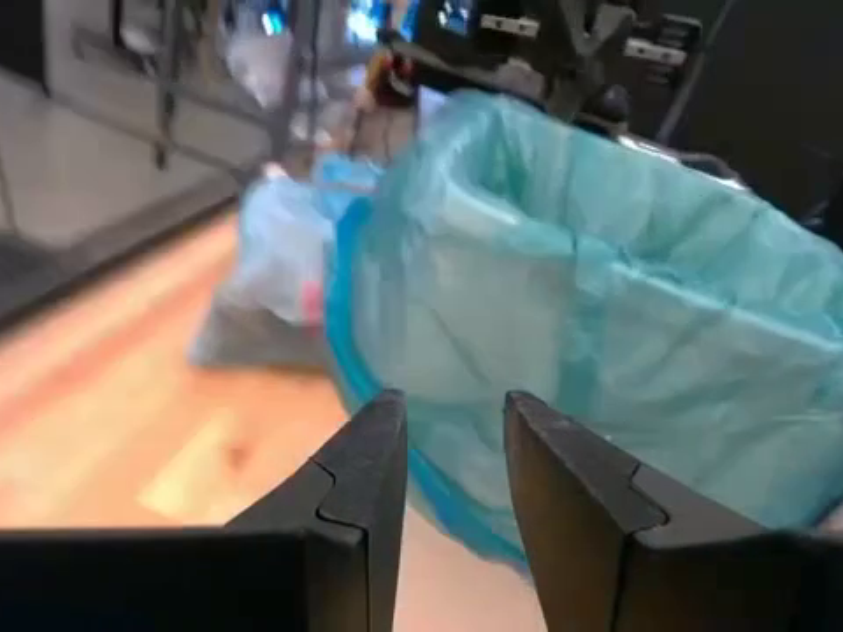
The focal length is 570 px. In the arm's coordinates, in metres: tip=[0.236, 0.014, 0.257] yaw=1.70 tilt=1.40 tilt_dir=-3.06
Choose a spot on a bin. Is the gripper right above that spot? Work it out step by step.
Bin: pixel (457, 459)
Going straight down, the gripper lands: below the image
Offset right in the image ≈ 0.026 m
Offset up in the image ≈ 0.066 m
Image right, in the arm's axes = (cos(yaw), sin(yaw)) = (cos(1.70), sin(1.70)) = (-0.129, 0.992)
Image up, in the arm's axes = (-sin(yaw), cos(yaw)) = (-0.992, -0.129)
Move = offset right × image right + offset up × image up = 0.026 × (-0.129, 0.992) + 0.066 × (-0.992, -0.129) = (-0.069, 0.017) m
New position = tip + move = (0.236, 0.014) + (-0.069, 0.017) = (0.167, 0.031) m
Length of the move = √((-0.069)² + 0.017²) = 0.071 m
Lined up (within 0.02 m)? 0.071 ≥ 0.02, so no
